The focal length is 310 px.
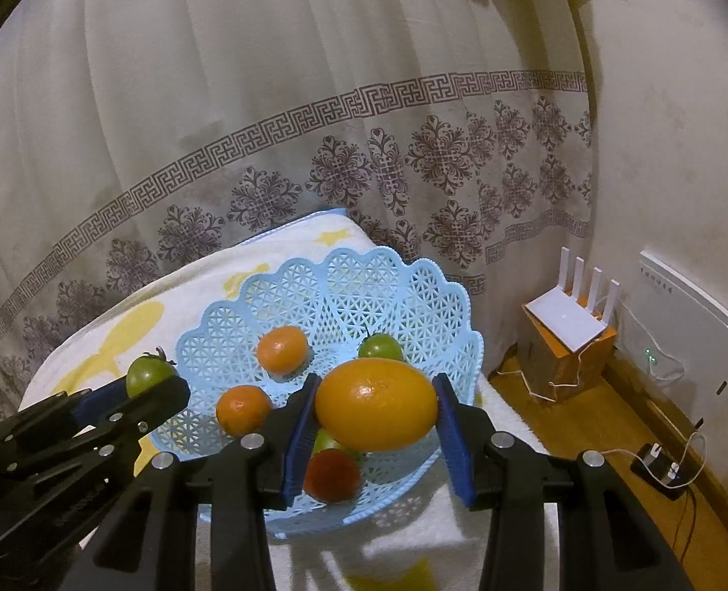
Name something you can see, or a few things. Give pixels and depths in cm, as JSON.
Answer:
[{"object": "orange box", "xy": [561, 368], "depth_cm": 69.4}, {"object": "red tomato", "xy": [333, 474], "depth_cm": 12.6}, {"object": "white router", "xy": [566, 320], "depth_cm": 73.1}, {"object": "wooden floor", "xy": [606, 428], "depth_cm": 67.1}, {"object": "small green tomato", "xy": [381, 347], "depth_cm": 20.0}, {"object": "basket", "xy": [358, 287], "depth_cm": 25.3}]

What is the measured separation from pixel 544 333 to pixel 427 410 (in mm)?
814

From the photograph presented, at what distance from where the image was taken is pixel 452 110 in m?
0.43

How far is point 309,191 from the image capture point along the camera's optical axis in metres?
0.55

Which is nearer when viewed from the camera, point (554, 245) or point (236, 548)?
point (236, 548)

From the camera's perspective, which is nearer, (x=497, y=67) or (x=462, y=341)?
(x=462, y=341)

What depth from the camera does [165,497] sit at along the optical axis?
0.162 ft

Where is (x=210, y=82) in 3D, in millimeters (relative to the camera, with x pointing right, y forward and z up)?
(-259, 384, 358)

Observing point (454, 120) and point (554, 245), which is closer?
point (454, 120)

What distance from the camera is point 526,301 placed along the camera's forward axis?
863 millimetres

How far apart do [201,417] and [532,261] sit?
0.88m

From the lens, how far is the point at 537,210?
0.73 meters

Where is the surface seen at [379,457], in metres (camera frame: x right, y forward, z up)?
(0.008, 0.152, -0.087)

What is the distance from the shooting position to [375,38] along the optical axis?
0.36 meters

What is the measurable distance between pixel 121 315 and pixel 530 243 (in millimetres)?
978

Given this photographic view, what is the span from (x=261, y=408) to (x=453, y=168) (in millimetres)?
483

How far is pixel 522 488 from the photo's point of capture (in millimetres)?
53

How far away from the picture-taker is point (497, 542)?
0.135 feet
